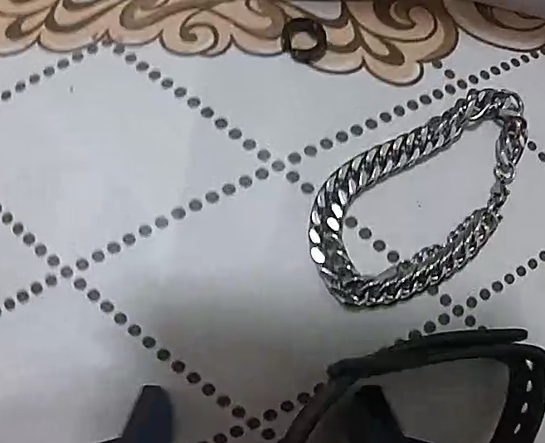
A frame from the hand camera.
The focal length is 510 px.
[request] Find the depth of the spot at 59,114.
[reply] ~0.135 metres.
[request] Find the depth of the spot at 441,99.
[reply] ~0.144 metres.
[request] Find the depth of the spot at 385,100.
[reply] ~0.142 metres.
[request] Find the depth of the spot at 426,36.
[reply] ~0.148 metres.
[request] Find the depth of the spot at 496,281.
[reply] ~0.136 metres.
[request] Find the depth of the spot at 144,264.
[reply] ~0.130 metres.
